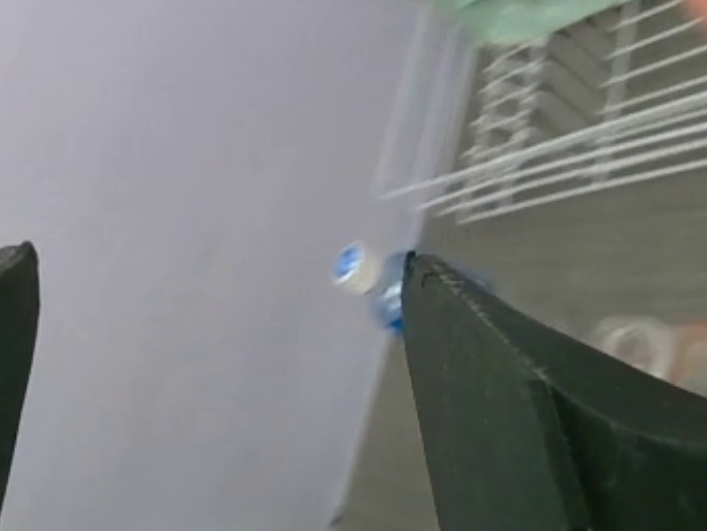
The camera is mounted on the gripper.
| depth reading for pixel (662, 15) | 709 millimetres |
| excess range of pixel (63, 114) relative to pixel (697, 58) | 124 millimetres |
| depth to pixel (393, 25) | 1006 millimetres |
